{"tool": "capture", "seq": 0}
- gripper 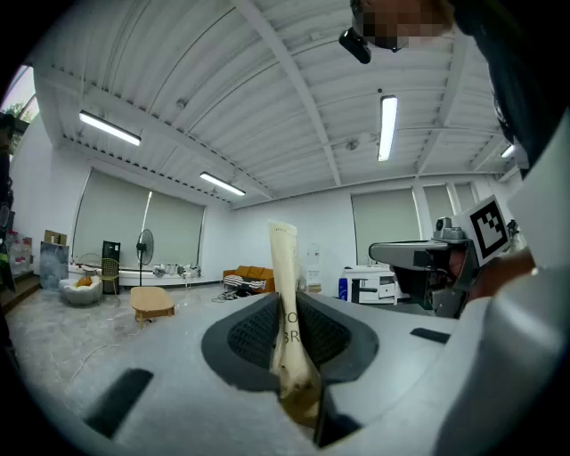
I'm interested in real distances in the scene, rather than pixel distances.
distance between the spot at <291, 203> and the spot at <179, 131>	314 cm.
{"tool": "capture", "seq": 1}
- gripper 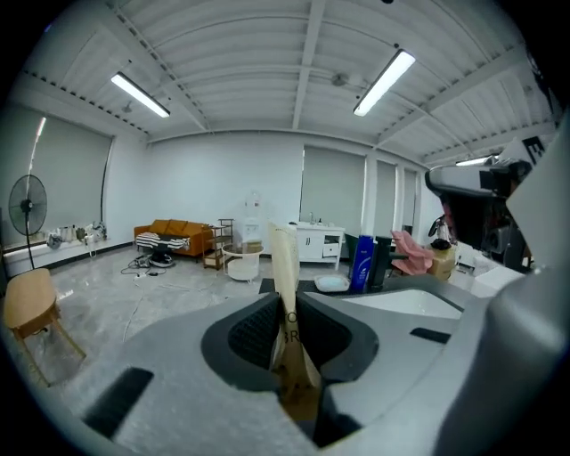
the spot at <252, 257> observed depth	223 cm.
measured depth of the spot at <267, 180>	271 cm.
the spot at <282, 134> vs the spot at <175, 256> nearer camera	The spot at <175, 256>.
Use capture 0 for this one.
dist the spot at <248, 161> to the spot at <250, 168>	25 cm.
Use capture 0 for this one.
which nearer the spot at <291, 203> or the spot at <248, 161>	The spot at <248, 161>.
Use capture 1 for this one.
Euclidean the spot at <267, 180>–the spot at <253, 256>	158 cm.
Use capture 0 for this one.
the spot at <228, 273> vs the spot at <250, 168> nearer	The spot at <250, 168>.
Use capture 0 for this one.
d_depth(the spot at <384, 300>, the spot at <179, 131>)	43 cm.
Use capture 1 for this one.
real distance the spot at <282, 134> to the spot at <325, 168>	121 cm.
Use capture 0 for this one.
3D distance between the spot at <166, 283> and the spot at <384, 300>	505 cm.
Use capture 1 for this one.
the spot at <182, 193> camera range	262 cm.
